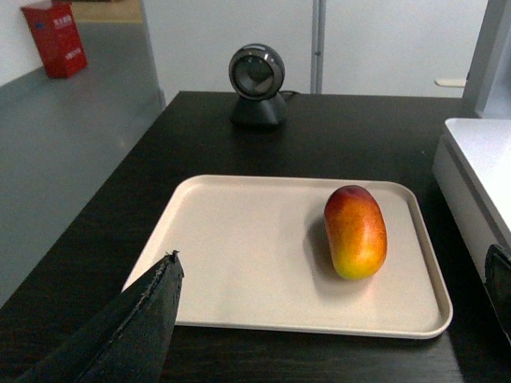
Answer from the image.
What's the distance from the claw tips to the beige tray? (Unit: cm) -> roughly 33.6 centimeters
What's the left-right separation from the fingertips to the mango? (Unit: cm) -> right: 4.8 centimeters
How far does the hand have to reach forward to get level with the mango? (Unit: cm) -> roughly 21.6 centimeters
